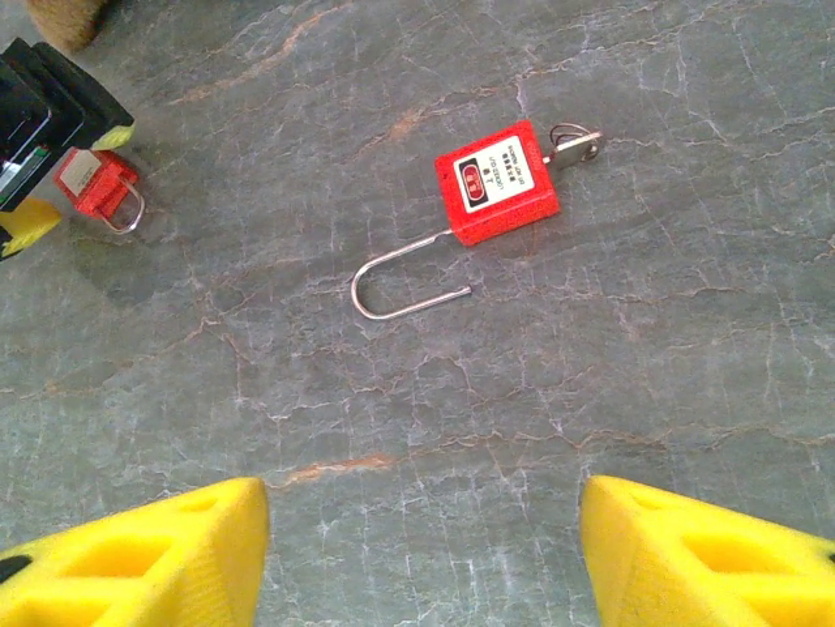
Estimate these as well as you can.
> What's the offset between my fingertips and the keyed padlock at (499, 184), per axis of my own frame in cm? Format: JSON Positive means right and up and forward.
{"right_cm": 3.1, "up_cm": 2.6, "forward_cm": 14.6}
